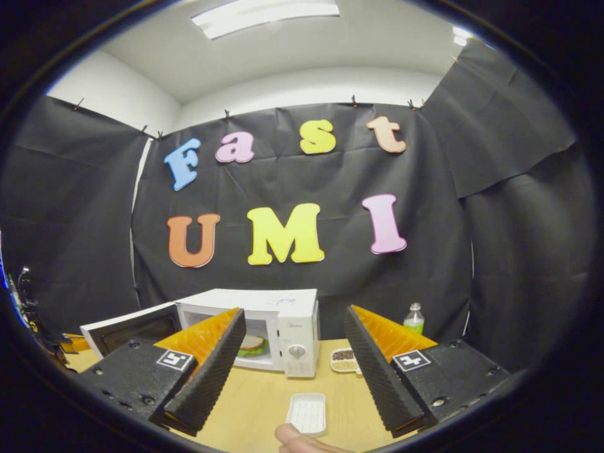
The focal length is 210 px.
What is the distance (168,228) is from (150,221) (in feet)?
0.456

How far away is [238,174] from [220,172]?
107 mm

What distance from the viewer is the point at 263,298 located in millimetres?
586

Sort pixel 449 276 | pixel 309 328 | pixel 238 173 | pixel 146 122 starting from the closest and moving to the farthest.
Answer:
pixel 309 328, pixel 449 276, pixel 238 173, pixel 146 122

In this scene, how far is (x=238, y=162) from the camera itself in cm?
99.8

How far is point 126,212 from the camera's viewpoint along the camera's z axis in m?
0.798

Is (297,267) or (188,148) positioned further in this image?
(188,148)

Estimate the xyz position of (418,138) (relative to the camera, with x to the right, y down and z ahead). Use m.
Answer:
(0.652, -0.550, 0.882)

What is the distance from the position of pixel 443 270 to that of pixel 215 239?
1093 mm

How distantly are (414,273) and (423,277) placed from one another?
0.050m

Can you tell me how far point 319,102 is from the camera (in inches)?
41.52

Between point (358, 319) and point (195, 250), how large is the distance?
974mm

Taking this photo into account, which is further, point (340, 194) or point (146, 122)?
point (146, 122)

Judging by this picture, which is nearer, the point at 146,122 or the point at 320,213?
the point at 320,213

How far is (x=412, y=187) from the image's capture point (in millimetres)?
835

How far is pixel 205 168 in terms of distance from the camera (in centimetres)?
99.5

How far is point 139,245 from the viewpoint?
857 mm

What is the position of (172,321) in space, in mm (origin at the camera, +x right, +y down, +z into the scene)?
(-364, 308, 427)

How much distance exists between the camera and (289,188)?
954mm

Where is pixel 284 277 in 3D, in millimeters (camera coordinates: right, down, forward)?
(-74, 252, 858)

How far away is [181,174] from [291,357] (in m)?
1.130

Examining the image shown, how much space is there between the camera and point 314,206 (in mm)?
921

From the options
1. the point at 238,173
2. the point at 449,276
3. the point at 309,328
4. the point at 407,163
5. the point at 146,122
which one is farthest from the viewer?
the point at 146,122
